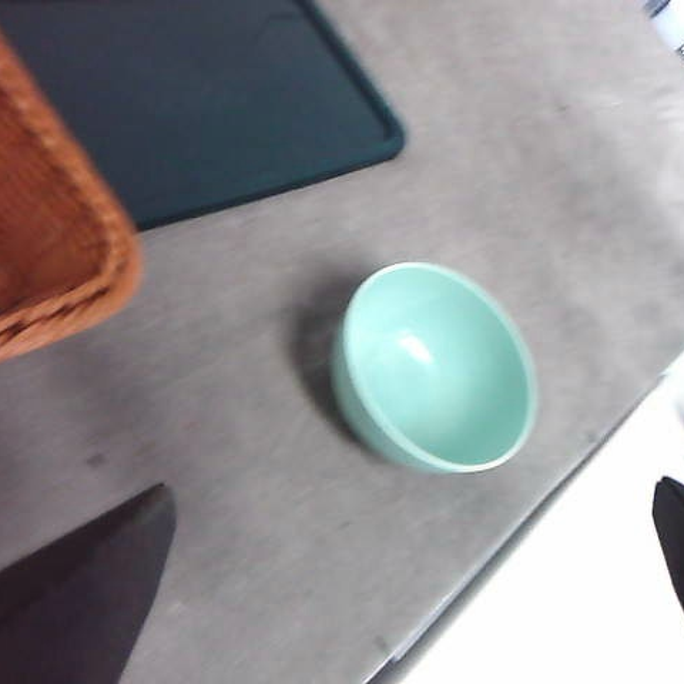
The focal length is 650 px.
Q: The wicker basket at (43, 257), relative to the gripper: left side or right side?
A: left
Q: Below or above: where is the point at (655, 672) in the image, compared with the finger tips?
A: below
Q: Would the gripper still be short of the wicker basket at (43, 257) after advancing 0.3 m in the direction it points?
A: no
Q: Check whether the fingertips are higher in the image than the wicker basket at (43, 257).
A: no
